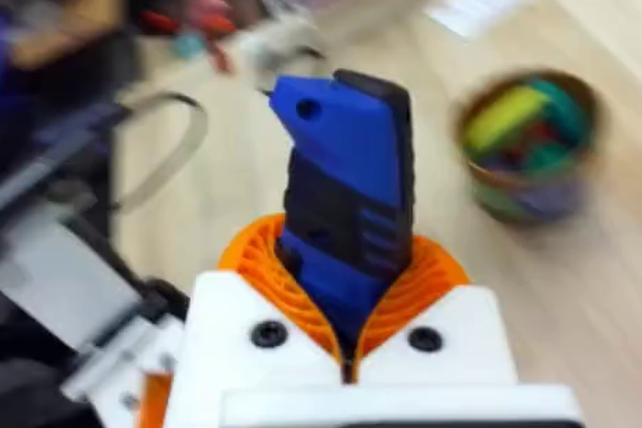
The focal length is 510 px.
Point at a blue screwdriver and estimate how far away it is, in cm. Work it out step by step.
Location: (343, 195)
Opposite edges: (285, 220), (411, 214)
Span in pixels = sqrt((411 - 285)^2 + (220 - 214)^2) = 126 px
Actual span ≈ 4.2 cm
Depth = focal length * actual span / span in pixels = 510 * 4.2 / 126 = 17.0 cm
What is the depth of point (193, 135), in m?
0.773
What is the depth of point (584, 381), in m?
0.435
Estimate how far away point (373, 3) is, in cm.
77.7
